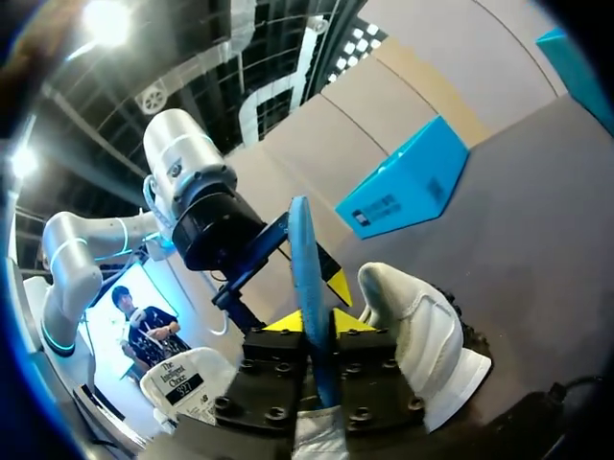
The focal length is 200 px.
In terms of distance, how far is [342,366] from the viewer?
0.215 feet

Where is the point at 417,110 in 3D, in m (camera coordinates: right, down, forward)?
(1.008, -1.300, 1.627)

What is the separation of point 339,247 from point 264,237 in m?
0.682

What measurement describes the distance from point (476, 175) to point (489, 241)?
228 millimetres

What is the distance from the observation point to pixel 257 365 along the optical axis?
0.066 m

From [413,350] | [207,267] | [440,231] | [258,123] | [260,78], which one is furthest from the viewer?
[258,123]

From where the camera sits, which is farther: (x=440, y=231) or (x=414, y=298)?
(x=440, y=231)

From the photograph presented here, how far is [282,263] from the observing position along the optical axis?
5.249 feet

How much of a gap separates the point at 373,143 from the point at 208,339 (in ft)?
8.200

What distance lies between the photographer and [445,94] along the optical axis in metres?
1.452

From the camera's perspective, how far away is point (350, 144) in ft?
6.031

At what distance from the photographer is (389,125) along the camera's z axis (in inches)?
68.36

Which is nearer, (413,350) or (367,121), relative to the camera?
(413,350)

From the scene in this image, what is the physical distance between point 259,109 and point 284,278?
5157 mm

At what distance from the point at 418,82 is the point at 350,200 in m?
2.055

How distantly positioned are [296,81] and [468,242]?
6.165m

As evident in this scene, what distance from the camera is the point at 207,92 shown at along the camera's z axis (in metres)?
3.496

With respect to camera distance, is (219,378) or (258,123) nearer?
(219,378)

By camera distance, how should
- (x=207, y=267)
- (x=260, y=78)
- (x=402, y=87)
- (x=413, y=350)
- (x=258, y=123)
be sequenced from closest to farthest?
(x=413, y=350) < (x=207, y=267) < (x=402, y=87) < (x=260, y=78) < (x=258, y=123)

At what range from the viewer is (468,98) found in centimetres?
133.4

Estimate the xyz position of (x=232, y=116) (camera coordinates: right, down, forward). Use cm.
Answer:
(-244.3, -331.4, 451.1)

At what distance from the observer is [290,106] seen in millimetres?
5149

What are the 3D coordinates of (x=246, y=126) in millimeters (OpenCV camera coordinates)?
(-2149, -3163, 4919)
